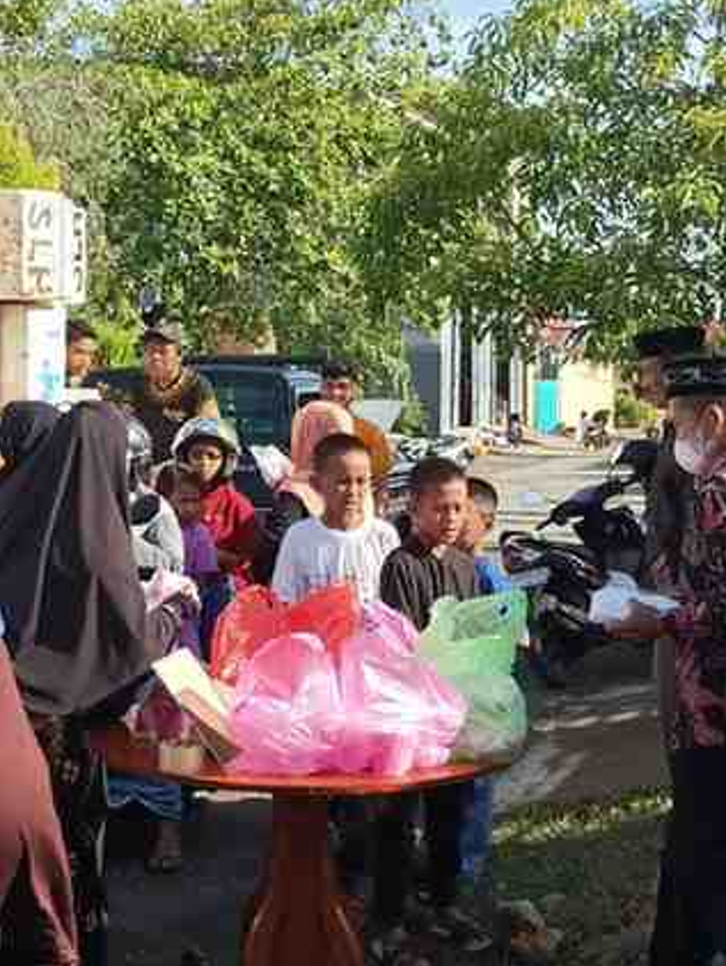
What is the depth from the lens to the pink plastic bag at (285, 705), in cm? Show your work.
Edge pixels: (285, 634), (285, 776)
Real size parallel to the image plane ≈ 33.2 cm
Size in the image = 776 - 634 = 142 px
Focal length ≈ 1630 px
Distance from the camera = focal length * real size / size in the image = 1630 * 33.2 / 142 = 381.1 cm
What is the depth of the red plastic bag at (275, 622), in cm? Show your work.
Edge pixels: (208, 660), (361, 604)
Real size parallel to the image plane ≈ 43.5 cm
Size in the image = sqrt((361 - 208)^2 + (660 - 604)^2) = 163 px
Distance from the camera = focal length * real size / size in the image = 1630 * 43.5 / 163 = 435.0 cm
